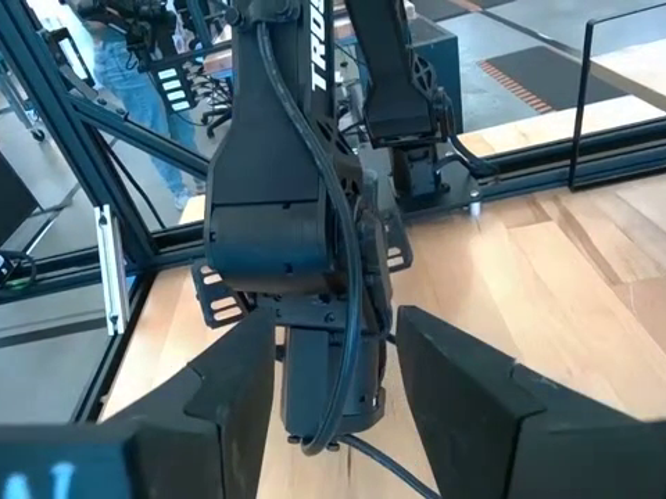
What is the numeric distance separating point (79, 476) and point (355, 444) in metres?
0.250

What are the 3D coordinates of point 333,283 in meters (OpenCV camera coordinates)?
(0.000, 0.015, 0.201)

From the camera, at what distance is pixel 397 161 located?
1.720 ft

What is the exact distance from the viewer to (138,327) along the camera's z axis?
19.47 inches

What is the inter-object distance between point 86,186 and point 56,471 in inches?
20.96

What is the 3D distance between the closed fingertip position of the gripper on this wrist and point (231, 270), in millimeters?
106

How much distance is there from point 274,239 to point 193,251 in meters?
0.405

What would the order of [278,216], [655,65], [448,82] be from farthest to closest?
1. [448,82]
2. [655,65]
3. [278,216]

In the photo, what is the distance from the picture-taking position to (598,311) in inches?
15.26

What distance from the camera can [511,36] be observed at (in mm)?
3550

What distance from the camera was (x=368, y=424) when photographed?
257 mm

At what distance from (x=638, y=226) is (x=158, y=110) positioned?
164.4 cm

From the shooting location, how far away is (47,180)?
122.98 inches

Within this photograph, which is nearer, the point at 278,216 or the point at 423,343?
the point at 423,343

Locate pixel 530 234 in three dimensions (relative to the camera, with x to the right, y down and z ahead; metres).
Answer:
(0.204, -0.015, 0.482)

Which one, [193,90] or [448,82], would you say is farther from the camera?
[448,82]

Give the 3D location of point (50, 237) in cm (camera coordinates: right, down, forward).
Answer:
(-161.7, -6.8, 245.2)

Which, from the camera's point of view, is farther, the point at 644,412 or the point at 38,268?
the point at 38,268

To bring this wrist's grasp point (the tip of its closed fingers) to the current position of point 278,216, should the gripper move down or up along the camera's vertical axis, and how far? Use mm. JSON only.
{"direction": "up", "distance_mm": 32}

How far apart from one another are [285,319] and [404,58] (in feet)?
0.912

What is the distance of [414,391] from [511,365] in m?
0.031

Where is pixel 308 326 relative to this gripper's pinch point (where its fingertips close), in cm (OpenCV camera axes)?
(-1.6, 2.2, 12.6)

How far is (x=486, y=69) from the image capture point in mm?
3101

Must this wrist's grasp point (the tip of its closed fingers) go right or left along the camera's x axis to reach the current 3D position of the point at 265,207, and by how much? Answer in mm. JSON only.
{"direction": "left", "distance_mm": 32}

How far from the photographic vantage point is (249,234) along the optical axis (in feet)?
0.645

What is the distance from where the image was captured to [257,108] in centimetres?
20.2

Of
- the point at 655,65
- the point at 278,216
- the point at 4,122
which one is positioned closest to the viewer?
the point at 278,216
